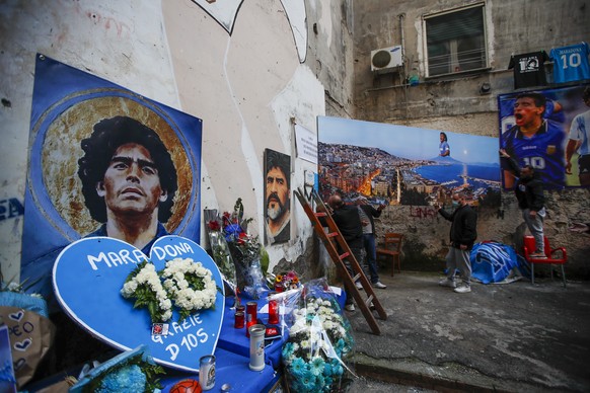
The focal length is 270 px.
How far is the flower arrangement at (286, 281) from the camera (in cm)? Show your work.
Edge pixels: (273, 284), (299, 278)
Physical span ≈ 31.0 cm
Apparent span = √((299 - 273)² + (284 - 278)²) = 27 px
Depth = focal length · physical span / apparent span = 270 · 31.0 / 27 = 310.0 cm
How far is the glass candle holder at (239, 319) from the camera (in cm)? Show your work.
Edge pixels: (239, 311), (239, 329)
Physical span ≈ 14.3 cm
Apparent span = 329 - 311 = 18 px
Depth = focal length · physical span / apparent span = 270 · 14.3 / 18 = 214.5 cm
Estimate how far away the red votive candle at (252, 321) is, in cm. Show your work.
Edge pixels: (248, 302), (248, 337)
Physical span ≈ 28.7 cm
Apparent span = 337 - 302 = 35 px
Depth = focal length · physical span / apparent span = 270 · 28.7 / 35 = 221.4 cm
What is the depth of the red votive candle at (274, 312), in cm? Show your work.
Edge pixels: (274, 299), (273, 324)
Physical span ≈ 21.0 cm
Apparent span = √((274 - 273)² + (324 - 299)²) = 25 px
Depth = focal length · physical span / apparent span = 270 · 21.0 / 25 = 226.8 cm
